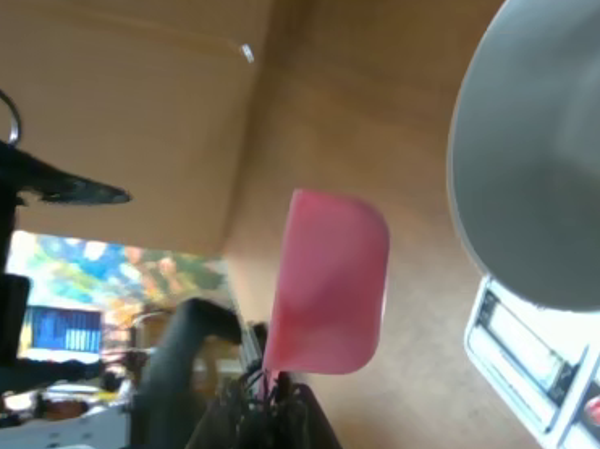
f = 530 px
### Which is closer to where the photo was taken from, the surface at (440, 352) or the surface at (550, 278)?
the surface at (550, 278)

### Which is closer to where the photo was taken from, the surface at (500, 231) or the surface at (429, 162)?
the surface at (500, 231)

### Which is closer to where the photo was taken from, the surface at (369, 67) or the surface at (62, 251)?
the surface at (369, 67)

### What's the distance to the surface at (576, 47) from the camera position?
approx. 202mm

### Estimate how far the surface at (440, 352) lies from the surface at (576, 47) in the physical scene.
approx. 208mm

